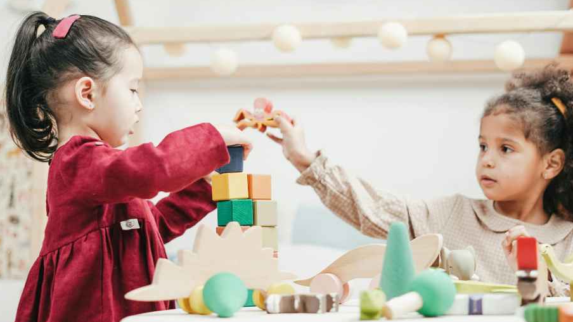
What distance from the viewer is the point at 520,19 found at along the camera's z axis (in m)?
1.54

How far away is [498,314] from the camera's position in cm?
69

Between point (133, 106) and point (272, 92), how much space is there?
3.56ft

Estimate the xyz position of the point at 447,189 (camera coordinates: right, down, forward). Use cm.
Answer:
(44, 8, 199)

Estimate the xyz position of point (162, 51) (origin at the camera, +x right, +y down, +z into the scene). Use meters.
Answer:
(-0.36, -0.32, 2.13)

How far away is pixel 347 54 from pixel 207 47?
40cm

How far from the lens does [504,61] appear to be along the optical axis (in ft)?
5.27

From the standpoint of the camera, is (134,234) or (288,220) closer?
(134,234)

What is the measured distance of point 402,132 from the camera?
202cm

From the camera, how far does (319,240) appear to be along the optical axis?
6.23ft

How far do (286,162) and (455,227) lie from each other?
746 millimetres

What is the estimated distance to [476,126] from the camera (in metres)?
1.98

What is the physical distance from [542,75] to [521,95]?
3.8 inches

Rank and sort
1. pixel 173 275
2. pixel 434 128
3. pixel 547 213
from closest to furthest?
1. pixel 173 275
2. pixel 547 213
3. pixel 434 128

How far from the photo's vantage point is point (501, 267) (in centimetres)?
130

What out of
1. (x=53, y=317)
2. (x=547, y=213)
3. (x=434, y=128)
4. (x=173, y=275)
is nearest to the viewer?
(x=173, y=275)

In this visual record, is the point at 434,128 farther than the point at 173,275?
Yes

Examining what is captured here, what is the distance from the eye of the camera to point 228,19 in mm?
2128

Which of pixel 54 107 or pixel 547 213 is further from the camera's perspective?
pixel 547 213

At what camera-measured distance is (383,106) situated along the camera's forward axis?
2026 mm

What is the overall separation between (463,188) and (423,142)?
0.16 m

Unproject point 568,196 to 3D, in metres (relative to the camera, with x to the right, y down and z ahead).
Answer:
(0.55, 0.07, 1.41)

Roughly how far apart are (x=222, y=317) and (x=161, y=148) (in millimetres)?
220
